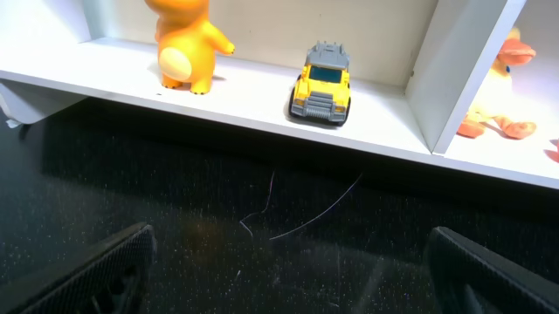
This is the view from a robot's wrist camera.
The 3D distance between the spot at (389, 190) and the yellow toy truck near (325, 82) comes to 18 cm.
The scene depth at the yellow toy truck near (325, 82) is 29 cm.
The orange duck near (186, 43) has a depth from the camera of 30 cm.
The camera is separated from the spot at (23, 129) by 41 cm.
The shelf near (261, 110) is at a depth of 32 cm.
The spot at (296, 275) appears at a camera distance of 26 cm.
As the crow flies, the shelf near (261, 110) to the orange duck near (186, 43) is 11 cm.
